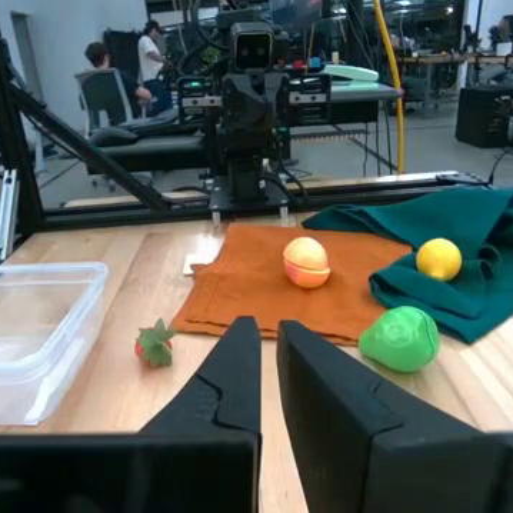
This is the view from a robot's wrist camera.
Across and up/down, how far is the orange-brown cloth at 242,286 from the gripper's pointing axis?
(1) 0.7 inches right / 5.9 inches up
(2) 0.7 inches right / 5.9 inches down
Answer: 2
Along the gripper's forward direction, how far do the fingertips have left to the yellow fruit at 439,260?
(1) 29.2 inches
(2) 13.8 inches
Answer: 2
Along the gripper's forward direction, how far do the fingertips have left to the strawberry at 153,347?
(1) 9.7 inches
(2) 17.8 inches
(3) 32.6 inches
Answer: 1
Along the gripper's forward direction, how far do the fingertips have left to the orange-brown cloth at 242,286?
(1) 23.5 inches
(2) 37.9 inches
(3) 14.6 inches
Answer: 3
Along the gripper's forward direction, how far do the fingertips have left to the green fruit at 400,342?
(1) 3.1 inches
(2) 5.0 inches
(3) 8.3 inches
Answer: 3
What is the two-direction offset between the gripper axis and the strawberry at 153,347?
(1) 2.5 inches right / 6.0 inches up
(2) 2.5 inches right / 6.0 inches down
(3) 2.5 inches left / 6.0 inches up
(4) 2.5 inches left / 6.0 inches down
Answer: 4
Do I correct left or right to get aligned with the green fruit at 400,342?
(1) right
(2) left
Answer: 1
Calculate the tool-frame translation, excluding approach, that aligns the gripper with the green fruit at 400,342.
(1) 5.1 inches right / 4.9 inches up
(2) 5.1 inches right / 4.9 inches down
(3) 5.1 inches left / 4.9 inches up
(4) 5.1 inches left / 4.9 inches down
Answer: 2
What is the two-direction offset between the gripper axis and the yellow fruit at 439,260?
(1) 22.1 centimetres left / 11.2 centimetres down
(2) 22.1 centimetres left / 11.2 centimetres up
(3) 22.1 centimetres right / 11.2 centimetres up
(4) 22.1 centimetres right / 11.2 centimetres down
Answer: 4
